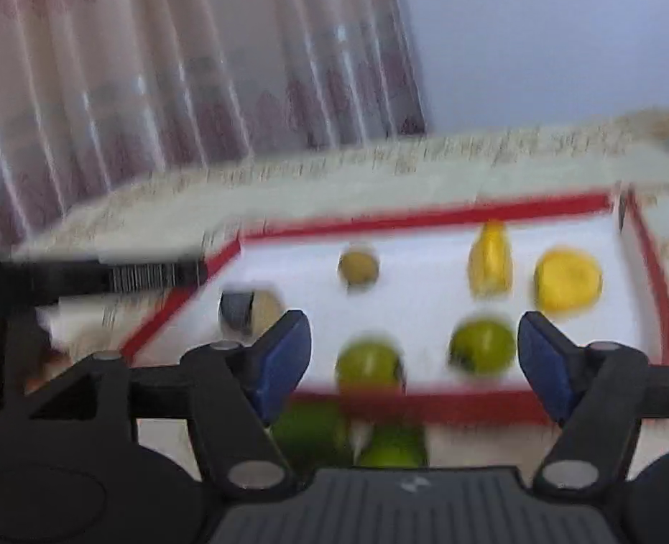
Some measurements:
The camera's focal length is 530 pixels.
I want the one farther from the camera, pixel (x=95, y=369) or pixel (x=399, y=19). Pixel (x=399, y=19).
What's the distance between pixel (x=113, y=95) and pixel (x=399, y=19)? 78.3 cm.
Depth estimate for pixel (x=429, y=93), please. 138.5 cm.
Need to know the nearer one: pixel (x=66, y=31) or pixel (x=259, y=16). Pixel (x=66, y=31).
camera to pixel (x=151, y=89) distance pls 101.9 cm.
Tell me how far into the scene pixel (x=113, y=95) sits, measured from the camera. 100.2 cm.
